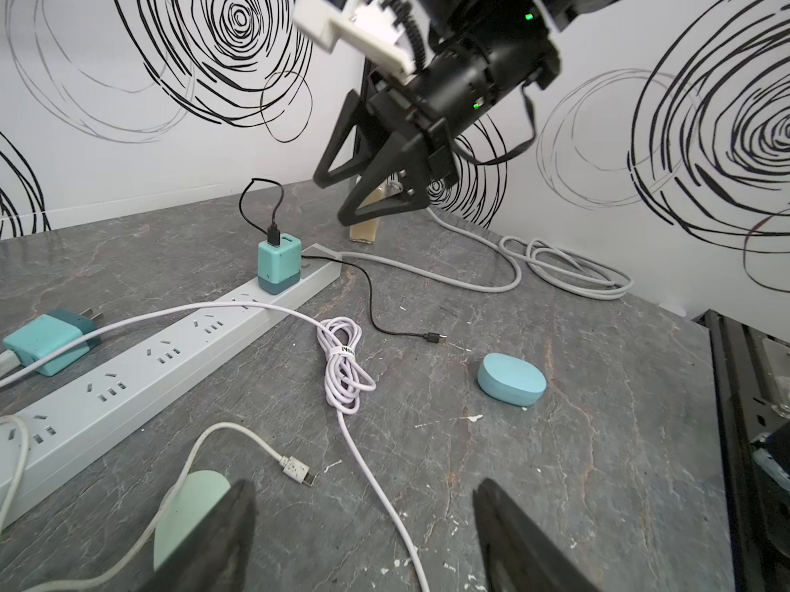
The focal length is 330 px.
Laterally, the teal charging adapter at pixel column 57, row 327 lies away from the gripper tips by 250 mm to the left.
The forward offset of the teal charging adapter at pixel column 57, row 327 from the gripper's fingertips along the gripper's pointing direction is 170 mm.
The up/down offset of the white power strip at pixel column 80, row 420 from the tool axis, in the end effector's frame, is 71 mm down.
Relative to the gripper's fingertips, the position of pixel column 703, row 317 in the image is higher.
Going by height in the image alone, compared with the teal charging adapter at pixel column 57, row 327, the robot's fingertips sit lower.
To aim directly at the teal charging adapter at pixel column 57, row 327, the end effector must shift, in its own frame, down.
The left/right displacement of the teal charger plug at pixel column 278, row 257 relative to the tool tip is 80 mm to the left.
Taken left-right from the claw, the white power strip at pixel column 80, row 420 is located 179 mm to the left.
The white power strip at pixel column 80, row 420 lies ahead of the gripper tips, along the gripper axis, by 93 mm.
